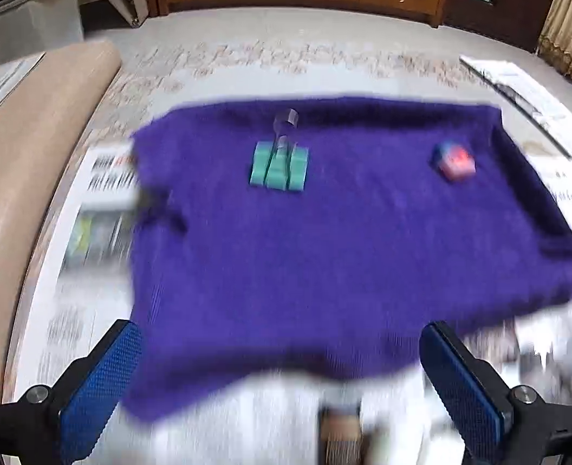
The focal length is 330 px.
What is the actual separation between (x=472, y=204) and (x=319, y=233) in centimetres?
14.6

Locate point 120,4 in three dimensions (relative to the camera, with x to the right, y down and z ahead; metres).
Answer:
(-0.926, -1.280, 1.380)

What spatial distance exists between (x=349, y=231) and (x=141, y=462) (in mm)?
206

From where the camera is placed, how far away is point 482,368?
0.074 m

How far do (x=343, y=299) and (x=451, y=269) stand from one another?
8.8 centimetres

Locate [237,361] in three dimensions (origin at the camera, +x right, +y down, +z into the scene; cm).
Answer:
(-2.4, 6.5, 15.8)

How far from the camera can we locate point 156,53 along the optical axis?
0.407m

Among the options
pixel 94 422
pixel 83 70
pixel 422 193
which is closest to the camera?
pixel 94 422

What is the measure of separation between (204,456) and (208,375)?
0.162 ft

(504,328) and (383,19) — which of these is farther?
(383,19)

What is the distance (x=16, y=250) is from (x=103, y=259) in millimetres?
78

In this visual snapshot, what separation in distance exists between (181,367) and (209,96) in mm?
287

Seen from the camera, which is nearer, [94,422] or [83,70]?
[94,422]

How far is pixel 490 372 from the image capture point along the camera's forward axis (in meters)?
0.072

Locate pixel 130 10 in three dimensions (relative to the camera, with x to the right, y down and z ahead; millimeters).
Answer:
(-878, -1259, 1428)

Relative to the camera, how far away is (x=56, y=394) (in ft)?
0.197

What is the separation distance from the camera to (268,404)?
17.1 centimetres

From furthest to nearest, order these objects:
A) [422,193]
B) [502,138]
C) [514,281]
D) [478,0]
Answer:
[478,0] > [502,138] > [422,193] > [514,281]

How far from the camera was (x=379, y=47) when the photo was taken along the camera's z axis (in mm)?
450

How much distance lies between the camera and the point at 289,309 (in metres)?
0.202

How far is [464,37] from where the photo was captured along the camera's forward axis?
1.734 metres

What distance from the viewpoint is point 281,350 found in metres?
0.156
